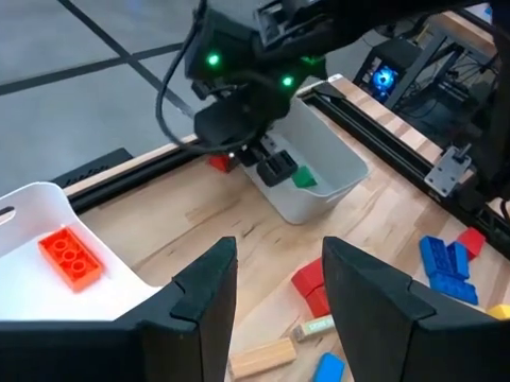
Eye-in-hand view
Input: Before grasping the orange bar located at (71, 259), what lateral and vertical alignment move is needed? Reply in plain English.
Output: Correction is 0.195 metres left and 0.132 metres down.
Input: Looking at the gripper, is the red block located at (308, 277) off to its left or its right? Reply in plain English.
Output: Right for the red block located at (308, 277).
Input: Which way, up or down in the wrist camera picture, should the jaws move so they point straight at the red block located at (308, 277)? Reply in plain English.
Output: It has to go down to point at the red block located at (308, 277).
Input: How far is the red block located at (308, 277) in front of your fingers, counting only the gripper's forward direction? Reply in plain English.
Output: Approx. 0.279 metres.
